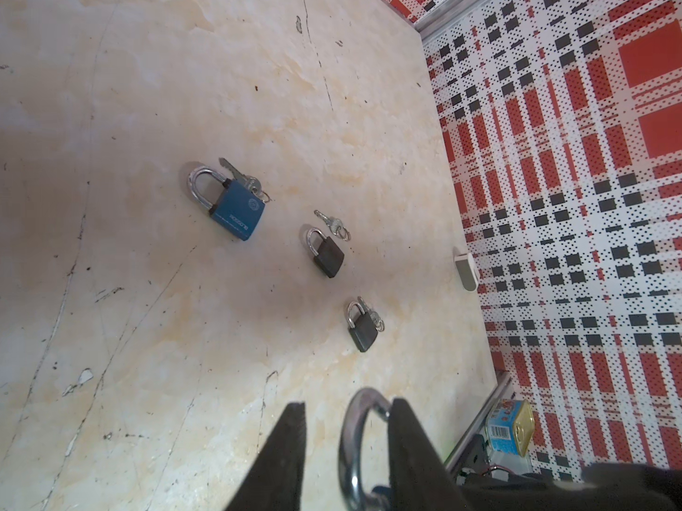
[request] Which way and how far, horizontally and vertically, to line the fingers up with the key at 241,177? (Unit: cm)
[reply] 9.1 left and 0.8 up
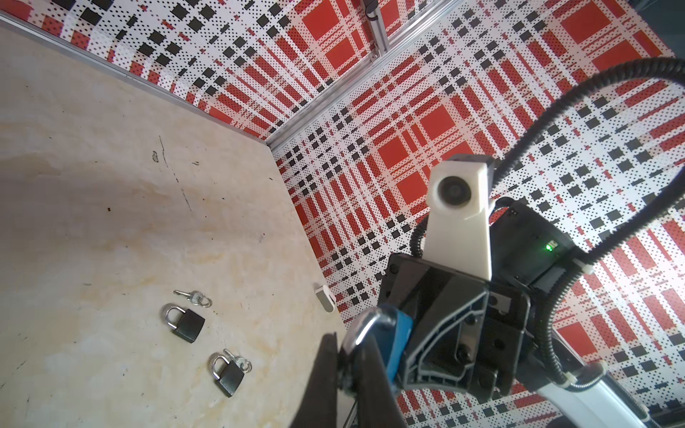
[request] Which way and how far, horizontally and vertically, to line the fingers up with the steel shackle at 365,325? (Unit: cm)
[reply] 0.7 right and 1.4 up
